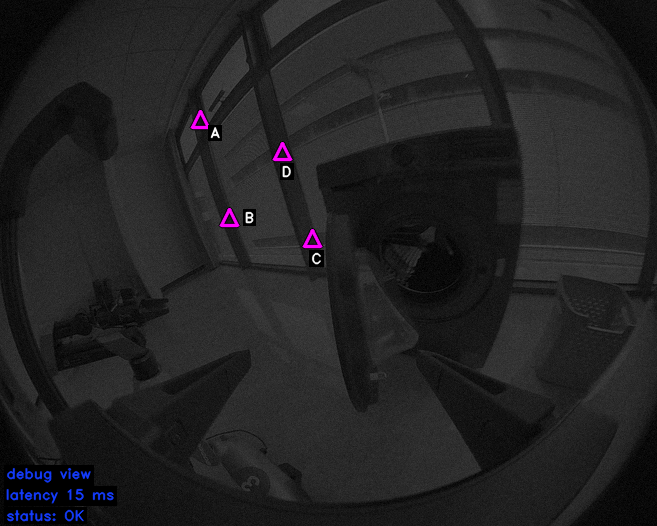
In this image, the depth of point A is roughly 1.68 m.
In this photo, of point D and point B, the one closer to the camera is point D.
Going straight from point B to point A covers 1.51 m.
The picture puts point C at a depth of 1.59 m.
